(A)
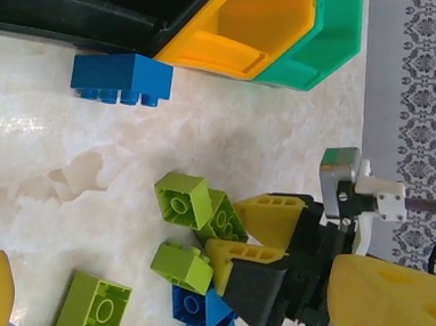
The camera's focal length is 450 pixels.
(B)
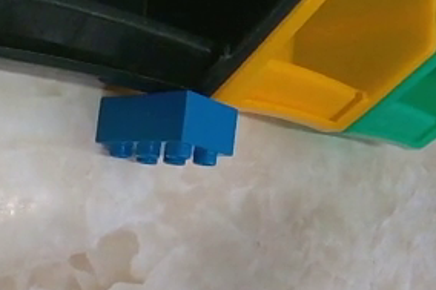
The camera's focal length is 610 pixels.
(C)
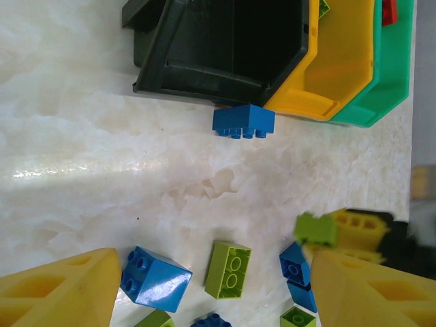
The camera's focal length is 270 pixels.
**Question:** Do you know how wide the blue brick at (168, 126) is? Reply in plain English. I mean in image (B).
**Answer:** Around 2.6 centimetres, I'd say.

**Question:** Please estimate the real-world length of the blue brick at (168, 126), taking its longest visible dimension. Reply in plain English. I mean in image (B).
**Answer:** About 5.6 centimetres.

